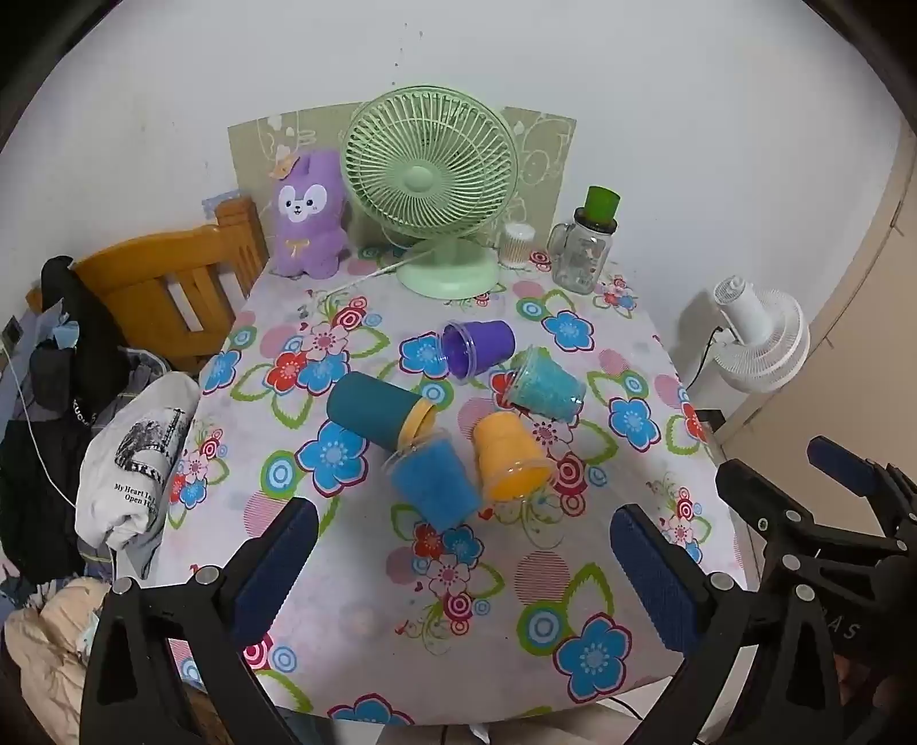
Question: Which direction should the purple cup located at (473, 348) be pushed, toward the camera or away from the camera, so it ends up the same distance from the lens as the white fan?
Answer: away from the camera

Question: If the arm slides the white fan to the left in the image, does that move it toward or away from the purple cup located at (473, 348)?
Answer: toward

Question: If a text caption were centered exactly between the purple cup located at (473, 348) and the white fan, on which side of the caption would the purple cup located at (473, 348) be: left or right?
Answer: left

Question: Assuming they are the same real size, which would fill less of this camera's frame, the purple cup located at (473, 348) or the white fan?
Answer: the white fan

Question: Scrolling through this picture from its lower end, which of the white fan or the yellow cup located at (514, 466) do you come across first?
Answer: the yellow cup

